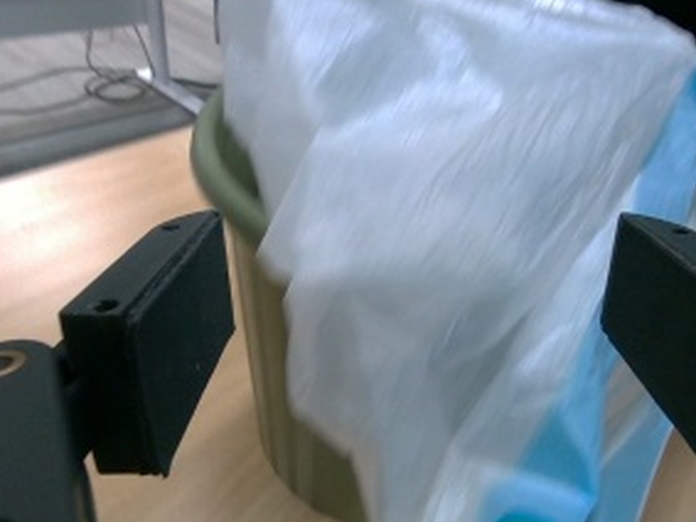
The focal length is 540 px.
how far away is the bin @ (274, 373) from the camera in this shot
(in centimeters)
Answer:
24.6 centimeters
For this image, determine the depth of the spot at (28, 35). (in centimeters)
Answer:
170.1 centimeters
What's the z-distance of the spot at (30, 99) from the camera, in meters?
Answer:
1.937 meters
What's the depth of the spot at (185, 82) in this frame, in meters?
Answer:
2.161 meters
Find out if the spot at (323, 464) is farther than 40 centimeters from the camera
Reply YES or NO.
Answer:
NO
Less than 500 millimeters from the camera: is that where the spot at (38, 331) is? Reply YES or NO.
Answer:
YES
